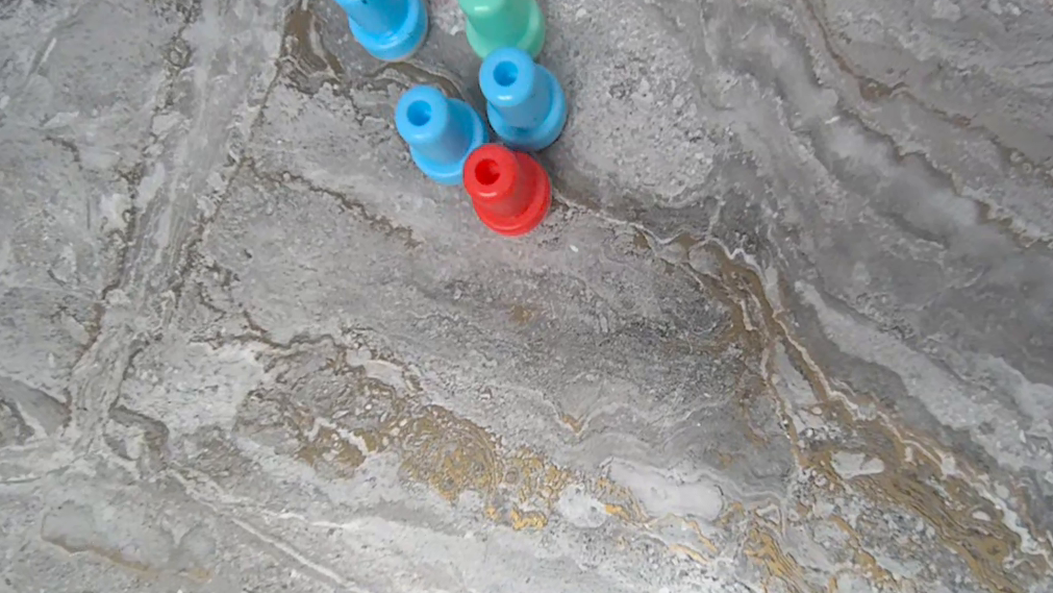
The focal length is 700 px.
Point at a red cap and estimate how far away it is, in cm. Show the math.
Location: (505, 179)
Edge pixels: (486, 144), (529, 230)
Span in pixels = √((529 - 486)² + (230 - 144)²) = 96 px
Physical span ≈ 3.1 cm
Distance from the camera = focal length · physical span / span in pixels = 700 · 3.1 / 96 = 22.6 cm
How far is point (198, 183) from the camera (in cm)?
26.0
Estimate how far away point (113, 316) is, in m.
0.261
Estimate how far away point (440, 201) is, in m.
0.249
